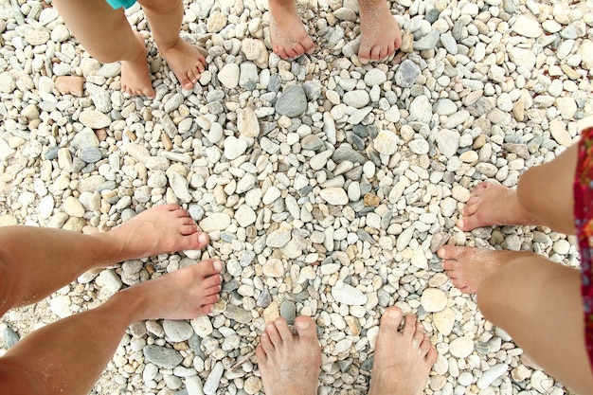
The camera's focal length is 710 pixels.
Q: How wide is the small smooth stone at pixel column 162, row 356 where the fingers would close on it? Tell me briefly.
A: Somewhere near 0.04 m.
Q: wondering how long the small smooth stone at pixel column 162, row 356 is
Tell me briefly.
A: Probably 0.08 m.
